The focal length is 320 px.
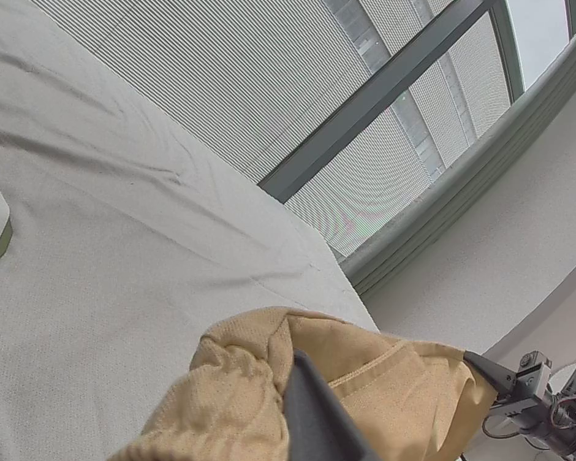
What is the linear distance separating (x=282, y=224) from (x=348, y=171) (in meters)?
0.553

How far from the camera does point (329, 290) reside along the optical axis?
43.14 inches

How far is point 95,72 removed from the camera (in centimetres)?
71.0

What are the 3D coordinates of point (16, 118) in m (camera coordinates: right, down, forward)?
(-0.399, -0.154, 0.351)

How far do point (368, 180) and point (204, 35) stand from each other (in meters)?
1.081

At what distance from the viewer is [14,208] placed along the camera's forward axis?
28.3cm

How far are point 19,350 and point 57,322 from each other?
52mm

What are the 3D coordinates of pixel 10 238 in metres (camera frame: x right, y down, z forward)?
(-0.287, 0.017, 0.261)

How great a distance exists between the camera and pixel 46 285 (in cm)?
27.5

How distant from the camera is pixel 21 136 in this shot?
34.2cm

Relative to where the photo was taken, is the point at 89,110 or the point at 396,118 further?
the point at 396,118

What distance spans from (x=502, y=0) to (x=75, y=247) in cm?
213.4

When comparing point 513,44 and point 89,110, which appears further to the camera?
point 513,44

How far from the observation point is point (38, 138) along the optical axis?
37.2 centimetres

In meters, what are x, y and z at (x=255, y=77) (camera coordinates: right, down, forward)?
(-0.126, -0.616, 1.186)

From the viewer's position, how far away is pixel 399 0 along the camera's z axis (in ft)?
3.886

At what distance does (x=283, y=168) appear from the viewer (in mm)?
1516

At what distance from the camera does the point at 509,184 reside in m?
1.877

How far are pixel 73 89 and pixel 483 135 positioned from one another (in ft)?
6.757

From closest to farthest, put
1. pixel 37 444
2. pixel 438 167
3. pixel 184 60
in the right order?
pixel 37 444, pixel 184 60, pixel 438 167

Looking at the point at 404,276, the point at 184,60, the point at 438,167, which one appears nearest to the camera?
the point at 184,60

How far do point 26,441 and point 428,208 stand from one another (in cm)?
196.2
